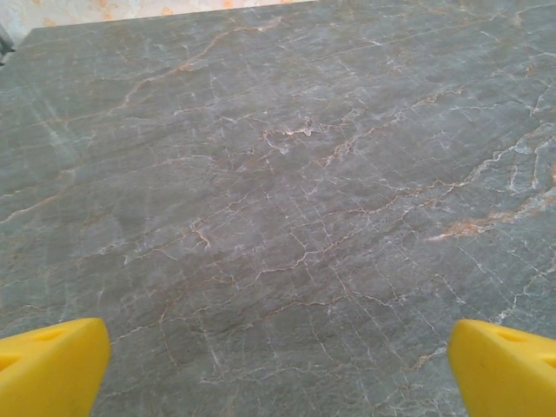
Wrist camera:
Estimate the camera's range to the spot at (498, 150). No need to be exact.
228 mm.

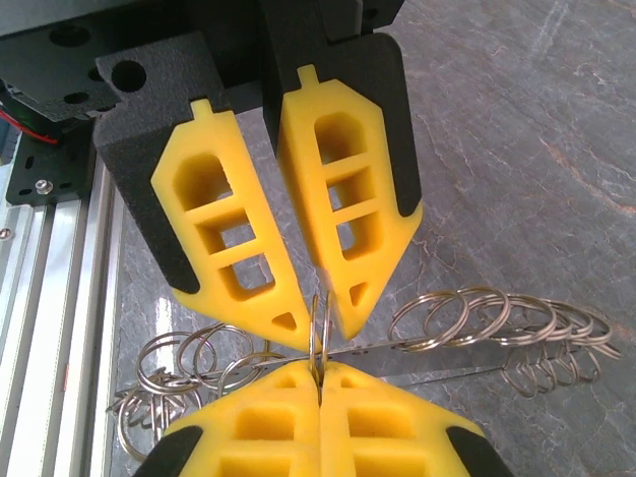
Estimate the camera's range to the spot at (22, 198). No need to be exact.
348 mm.

